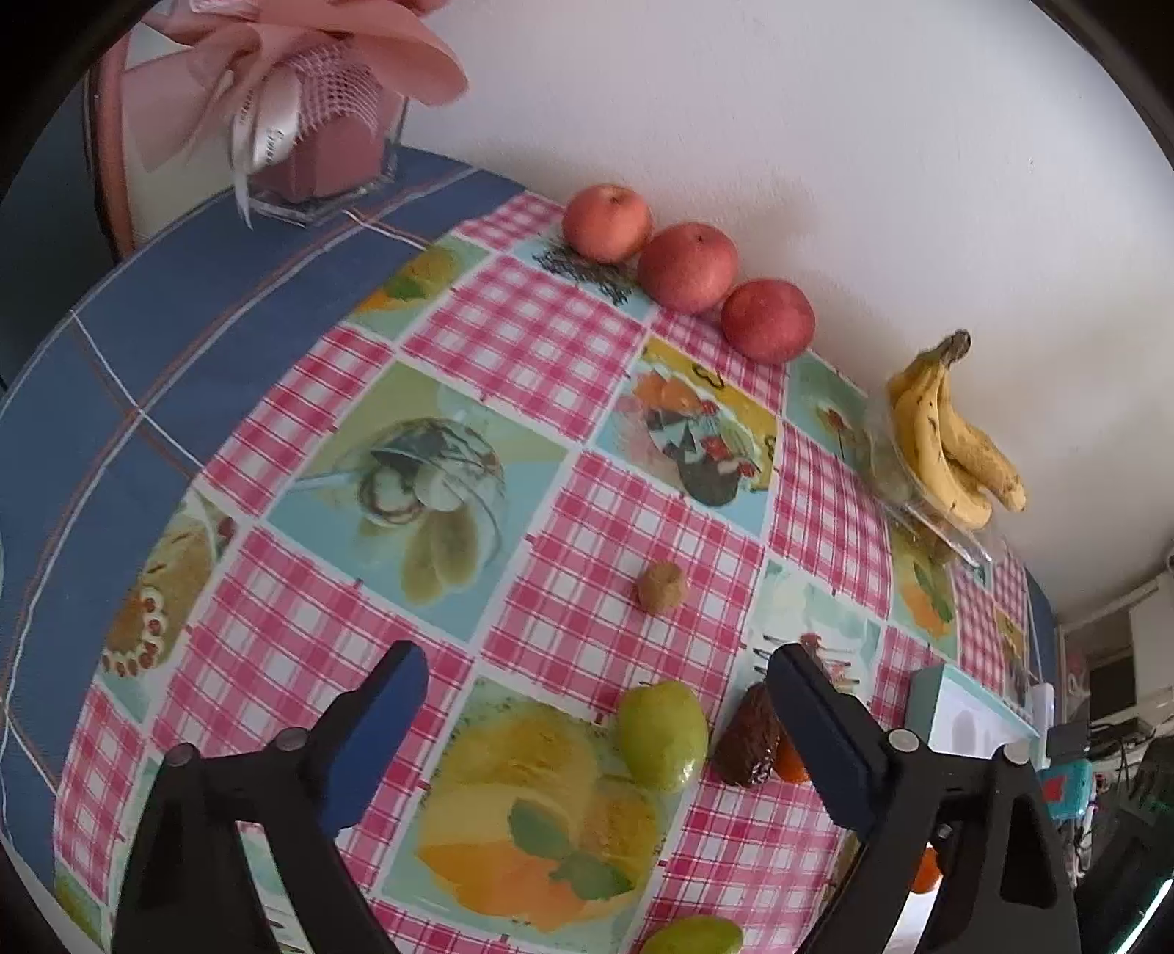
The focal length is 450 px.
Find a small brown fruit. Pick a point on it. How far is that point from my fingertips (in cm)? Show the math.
Where the fingertips would meet: at (593, 634), depth ≈ 13.1 cm
Small brown fruit: at (662, 588), depth ≈ 20.6 cm
Ahead = object depth − fingertip depth = 20.6 − 13.1 = 7.5 cm
Right of the fingertips ≈ 3.2 cm
Down from the fingertips ≈ -0.2 cm
Distance = √(ahead² + right² + down²) = √(7.5² + 3.2² + (-0.2)²) = 8.2 cm
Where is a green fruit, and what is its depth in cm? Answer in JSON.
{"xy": [662, 733], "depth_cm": 16.4}
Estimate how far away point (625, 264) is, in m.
0.343
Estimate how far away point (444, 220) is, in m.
0.297
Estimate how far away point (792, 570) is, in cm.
26.0
